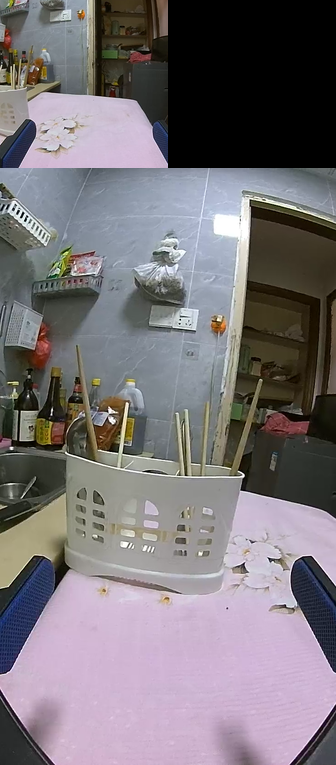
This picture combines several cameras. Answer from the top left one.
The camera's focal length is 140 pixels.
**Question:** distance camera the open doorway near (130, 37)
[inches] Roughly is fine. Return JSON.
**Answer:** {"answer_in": 83}

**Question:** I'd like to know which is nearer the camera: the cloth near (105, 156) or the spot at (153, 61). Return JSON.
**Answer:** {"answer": "cloth near (105, 156)"}

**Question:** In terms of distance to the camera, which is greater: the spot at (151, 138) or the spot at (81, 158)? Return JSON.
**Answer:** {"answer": "spot at (151, 138)"}

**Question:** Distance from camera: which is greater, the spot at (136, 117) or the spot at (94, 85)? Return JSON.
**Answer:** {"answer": "spot at (94, 85)"}

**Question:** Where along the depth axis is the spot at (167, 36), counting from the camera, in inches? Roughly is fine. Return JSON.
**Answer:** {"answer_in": 49}

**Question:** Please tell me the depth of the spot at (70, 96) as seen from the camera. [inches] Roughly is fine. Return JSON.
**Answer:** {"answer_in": 26}

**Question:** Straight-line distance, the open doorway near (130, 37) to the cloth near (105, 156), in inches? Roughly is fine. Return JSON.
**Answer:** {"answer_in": 85}

